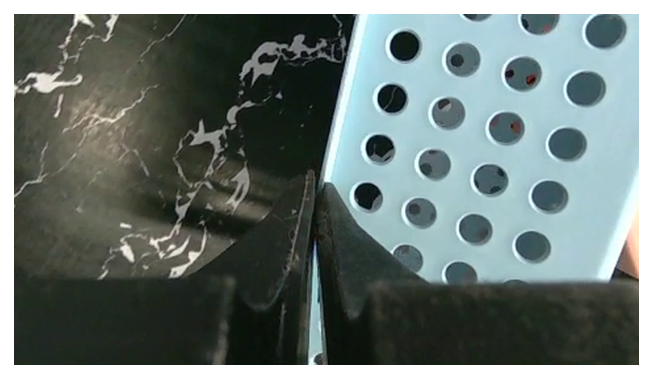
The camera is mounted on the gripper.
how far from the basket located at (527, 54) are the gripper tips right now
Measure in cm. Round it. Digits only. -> 7
